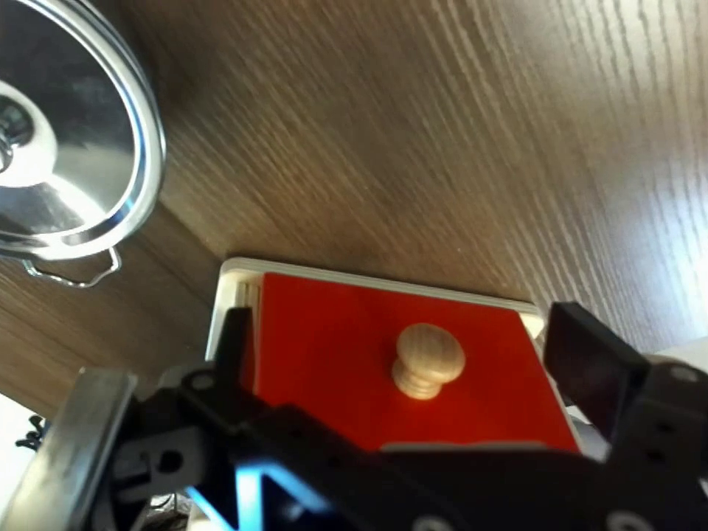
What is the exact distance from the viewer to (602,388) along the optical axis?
5.44 inches

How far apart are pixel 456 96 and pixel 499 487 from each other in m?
0.136

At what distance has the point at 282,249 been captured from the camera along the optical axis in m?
0.228

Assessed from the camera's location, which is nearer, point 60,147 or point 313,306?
point 60,147

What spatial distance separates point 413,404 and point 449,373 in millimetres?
17

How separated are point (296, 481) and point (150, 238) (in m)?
0.165

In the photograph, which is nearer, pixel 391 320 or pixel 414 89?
pixel 414 89

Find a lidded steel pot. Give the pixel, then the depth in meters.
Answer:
(1, 133), 0.148 meters

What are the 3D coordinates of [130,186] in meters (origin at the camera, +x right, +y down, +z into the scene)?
(-0.070, -0.025, 0.166)

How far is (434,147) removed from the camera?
0.199m

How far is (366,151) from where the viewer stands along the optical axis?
199 millimetres

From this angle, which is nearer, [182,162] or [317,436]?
[317,436]

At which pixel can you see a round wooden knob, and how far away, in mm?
(429, 353), 184 mm

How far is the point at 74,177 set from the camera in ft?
0.531

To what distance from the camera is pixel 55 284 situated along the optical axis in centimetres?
23.4

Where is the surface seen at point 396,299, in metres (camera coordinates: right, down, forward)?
(0.018, 0.014, 0.229)

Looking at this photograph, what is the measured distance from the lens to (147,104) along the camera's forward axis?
0.149 meters

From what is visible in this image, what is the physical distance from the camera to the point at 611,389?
0.135 meters

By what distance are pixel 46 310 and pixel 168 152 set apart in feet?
0.364
